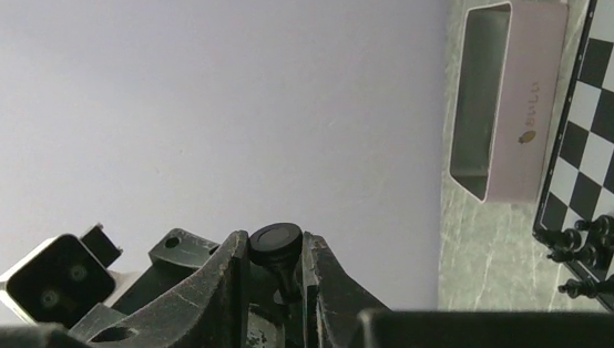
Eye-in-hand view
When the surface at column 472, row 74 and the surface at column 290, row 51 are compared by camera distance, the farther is the surface at column 290, row 51.
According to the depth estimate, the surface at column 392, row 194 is 78.1 cm from the camera.
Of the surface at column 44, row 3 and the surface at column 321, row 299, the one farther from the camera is the surface at column 44, row 3.
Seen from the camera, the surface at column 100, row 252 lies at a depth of 25.7 cm.
